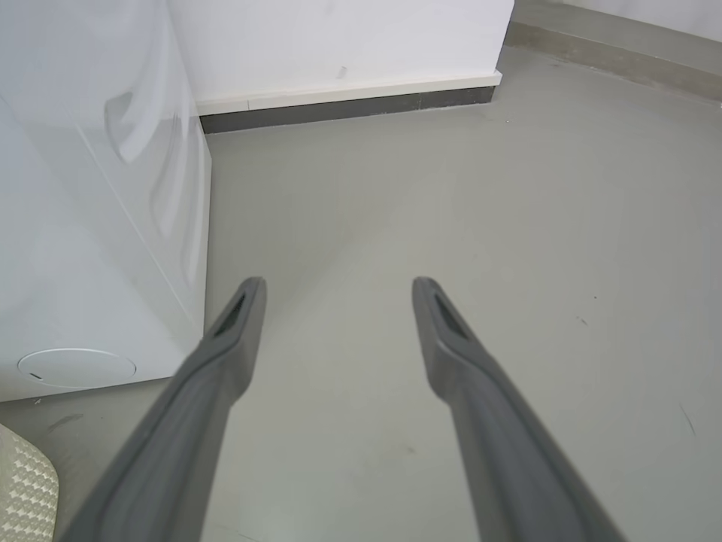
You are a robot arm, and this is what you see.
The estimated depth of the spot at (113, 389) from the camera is 0.46 metres.
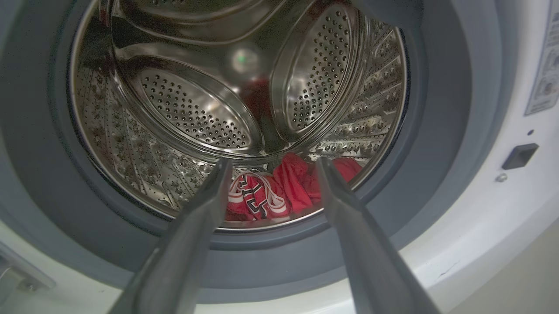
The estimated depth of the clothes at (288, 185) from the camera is 0.37 metres.
